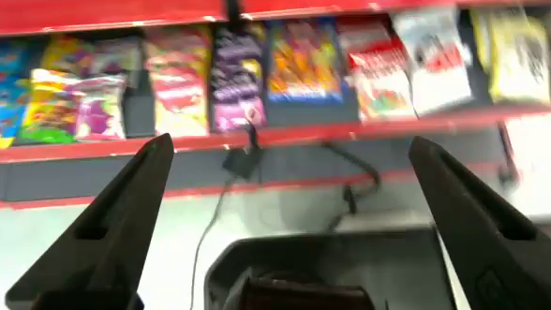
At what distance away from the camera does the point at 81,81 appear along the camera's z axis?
26.28 inches

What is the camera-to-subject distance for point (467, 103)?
70.0 cm

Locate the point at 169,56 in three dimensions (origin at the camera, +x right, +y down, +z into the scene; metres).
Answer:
(-0.238, -0.219, 0.683)

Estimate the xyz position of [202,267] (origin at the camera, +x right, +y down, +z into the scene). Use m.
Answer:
(-0.264, 0.408, 1.098)

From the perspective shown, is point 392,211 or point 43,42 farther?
point 392,211

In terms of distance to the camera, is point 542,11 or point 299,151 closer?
point 542,11

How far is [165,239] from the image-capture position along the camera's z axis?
3.665 feet

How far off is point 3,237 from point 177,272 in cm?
66.6

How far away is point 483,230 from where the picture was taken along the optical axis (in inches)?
3.36

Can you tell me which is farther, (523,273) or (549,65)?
(549,65)

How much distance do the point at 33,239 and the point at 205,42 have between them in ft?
3.378

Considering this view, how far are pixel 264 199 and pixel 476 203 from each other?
3.465ft

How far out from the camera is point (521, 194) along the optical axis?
118.5cm

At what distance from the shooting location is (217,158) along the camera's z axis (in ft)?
3.508

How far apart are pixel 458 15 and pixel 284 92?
1.562 feet

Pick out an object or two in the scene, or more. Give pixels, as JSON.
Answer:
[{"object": "cable", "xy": [215, 217]}]

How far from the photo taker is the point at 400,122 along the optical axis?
0.708 meters

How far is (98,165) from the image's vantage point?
1056 millimetres
